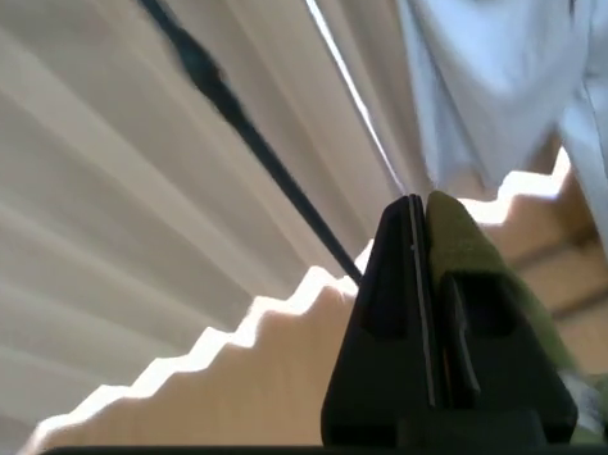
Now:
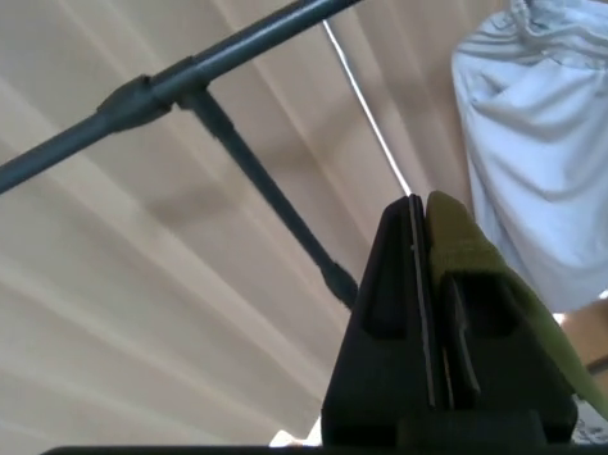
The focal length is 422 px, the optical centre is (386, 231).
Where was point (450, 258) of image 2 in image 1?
on the gripper
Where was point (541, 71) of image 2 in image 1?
out of view
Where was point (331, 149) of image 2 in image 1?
out of view
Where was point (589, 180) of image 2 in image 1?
out of view
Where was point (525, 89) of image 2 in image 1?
out of view
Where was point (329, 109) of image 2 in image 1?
out of view
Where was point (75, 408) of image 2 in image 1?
out of view
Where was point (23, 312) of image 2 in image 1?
out of view
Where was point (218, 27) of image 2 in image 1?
out of view
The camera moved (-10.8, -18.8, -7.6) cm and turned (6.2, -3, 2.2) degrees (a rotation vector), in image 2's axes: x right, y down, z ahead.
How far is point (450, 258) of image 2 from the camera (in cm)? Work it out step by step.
Match in image 1: it moves with the camera, so can't triangulate
Depth by eye ≈ 9.3 cm
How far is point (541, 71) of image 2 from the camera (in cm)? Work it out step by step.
Match in image 1: out of view, so can't triangulate
Depth by eye ≈ 47.9 cm
